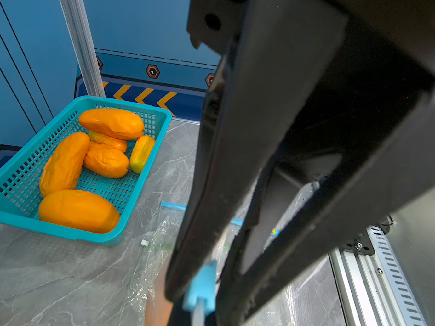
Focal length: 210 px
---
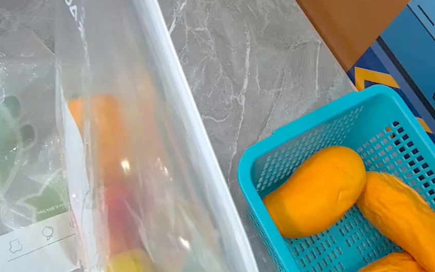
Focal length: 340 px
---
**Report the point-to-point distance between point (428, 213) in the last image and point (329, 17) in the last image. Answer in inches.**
14.0 inches

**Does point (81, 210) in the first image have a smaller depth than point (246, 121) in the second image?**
yes

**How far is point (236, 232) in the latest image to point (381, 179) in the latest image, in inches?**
15.7 inches

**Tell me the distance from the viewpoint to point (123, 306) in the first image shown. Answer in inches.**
13.1 inches

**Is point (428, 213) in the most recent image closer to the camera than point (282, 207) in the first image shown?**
no

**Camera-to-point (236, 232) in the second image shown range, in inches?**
3.5 inches

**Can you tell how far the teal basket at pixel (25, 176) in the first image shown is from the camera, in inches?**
15.0 inches

